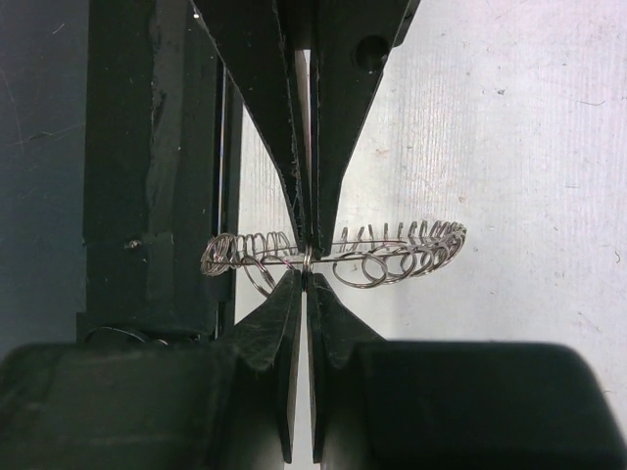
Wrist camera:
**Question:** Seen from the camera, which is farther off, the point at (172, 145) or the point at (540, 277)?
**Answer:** the point at (172, 145)

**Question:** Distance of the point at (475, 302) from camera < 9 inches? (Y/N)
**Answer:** N

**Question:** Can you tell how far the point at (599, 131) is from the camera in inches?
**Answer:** 12.0 inches

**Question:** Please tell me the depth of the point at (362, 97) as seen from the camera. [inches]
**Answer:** 4.0 inches

